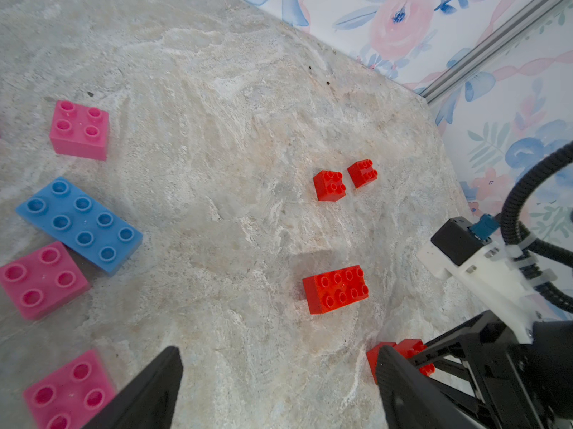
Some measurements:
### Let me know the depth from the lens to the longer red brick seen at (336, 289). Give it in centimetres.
Roughly 22.7 centimetres

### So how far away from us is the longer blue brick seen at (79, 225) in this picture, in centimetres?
Roughly 15.5 centimetres

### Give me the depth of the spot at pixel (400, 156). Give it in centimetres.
Roughly 47.2 centimetres

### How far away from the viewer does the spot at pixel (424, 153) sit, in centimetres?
Roughly 53.6 centimetres

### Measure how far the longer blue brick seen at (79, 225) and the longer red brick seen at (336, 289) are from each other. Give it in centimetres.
Roughly 20.6 centimetres

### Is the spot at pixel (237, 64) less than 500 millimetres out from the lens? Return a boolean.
True

